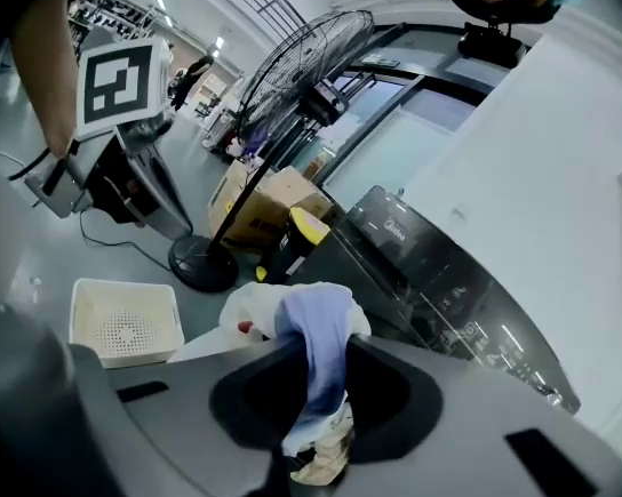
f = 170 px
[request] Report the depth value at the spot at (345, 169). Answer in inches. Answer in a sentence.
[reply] The estimated depth of the spot at (345, 169) from the camera is 68.3 inches.
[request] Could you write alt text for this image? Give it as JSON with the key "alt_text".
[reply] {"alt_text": "Tilted fisheye view from a gripper holding cloth beside a dark Midea appliance, with a white basket on the floor and a black-and-white square marker nearby."}
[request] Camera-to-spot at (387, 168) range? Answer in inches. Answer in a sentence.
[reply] As far as I can tell, the spot at (387, 168) is 56.6 inches from the camera.
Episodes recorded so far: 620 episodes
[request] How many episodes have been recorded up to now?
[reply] 620 episodes
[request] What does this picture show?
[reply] A wide-angle view from a gripper holding some fabric in an indoor space, with a washing-machine-like Midea appliance, a basket and other equipment around it.
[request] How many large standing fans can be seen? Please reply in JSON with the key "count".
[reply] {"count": 1}
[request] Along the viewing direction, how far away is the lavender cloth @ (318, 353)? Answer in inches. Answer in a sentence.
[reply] The z-distance from the camera to the lavender cloth @ (318, 353) is 3.5 inches.
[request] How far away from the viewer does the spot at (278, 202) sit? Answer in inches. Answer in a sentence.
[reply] The spot at (278, 202) lies at roughly 46.0 inches from the camera.
